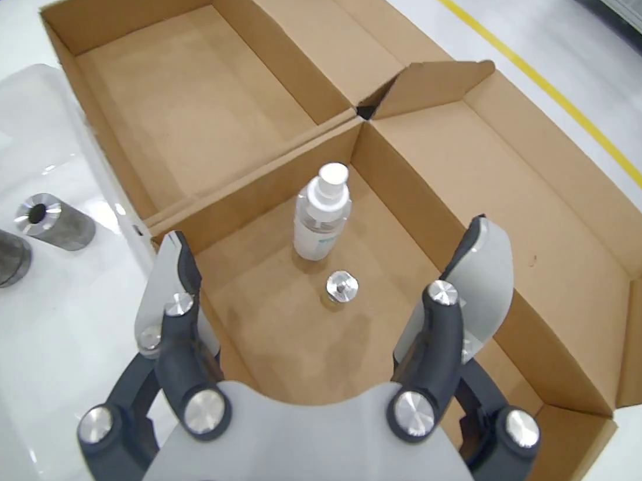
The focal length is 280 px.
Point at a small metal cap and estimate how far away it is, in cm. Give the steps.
Position in the image: (341, 289)
Endpoints: (325, 286), (358, 286)
Apparent size = 358 - 325 = 33 px
Physical size ~ 3.0 cm
Distance from the camera = focal length * physical size / apparent size = 280 * 3.0 / 33 = 25.5 cm
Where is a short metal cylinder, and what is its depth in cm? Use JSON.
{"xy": [53, 220], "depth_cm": 22.0}
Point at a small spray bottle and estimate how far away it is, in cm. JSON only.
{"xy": [321, 217], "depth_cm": 18.0}
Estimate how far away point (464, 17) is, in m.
1.44
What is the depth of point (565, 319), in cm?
21.6
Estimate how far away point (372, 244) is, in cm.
28.5
